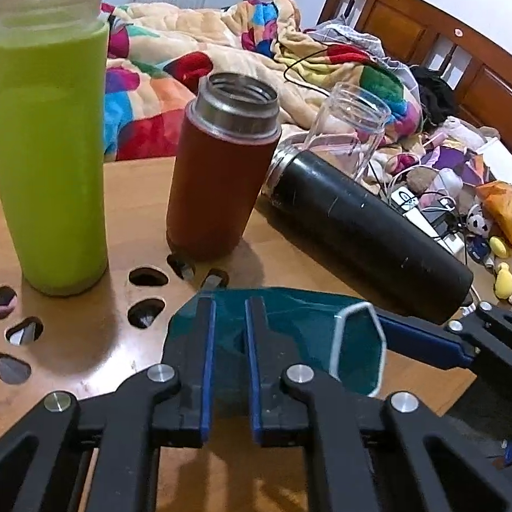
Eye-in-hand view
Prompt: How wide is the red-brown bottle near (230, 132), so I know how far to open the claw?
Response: 2.2 inches

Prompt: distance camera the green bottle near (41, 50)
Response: 3.8 inches

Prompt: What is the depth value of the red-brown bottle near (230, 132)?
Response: 7.1 inches

